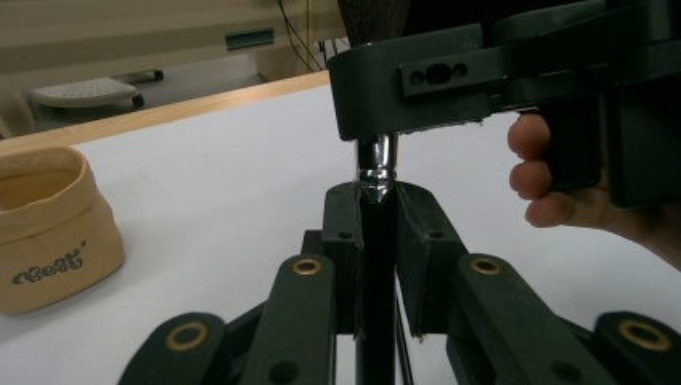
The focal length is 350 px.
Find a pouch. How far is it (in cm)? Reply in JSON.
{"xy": [48, 233], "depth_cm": 19.8}
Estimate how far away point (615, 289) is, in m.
0.250
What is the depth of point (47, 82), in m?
1.164
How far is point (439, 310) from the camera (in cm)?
7.7
